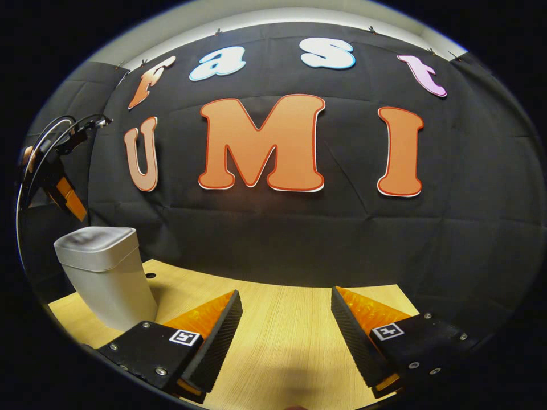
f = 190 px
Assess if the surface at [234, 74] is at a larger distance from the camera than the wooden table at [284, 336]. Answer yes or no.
Yes.
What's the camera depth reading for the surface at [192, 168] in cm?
Roughly 50.2 cm.
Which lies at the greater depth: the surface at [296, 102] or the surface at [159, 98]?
The surface at [159, 98].
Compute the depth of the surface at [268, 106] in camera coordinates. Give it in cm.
Roughly 42.3 cm.
